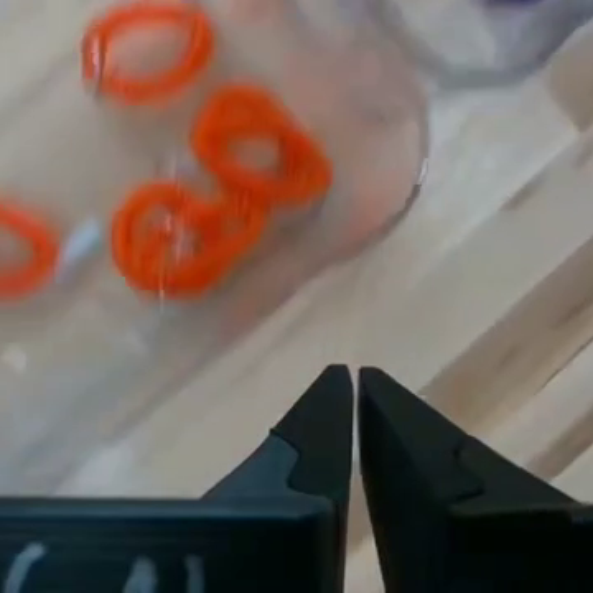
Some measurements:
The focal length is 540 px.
Question: length the orange spring keychain located at (246,116) please
Use cm. Round it. Say it as you would aloud.
Answer: six centimetres

Question: Would a 3 centimetres slot accommodate the orange spring keychain located at (246,116) widthwise?
Answer: no

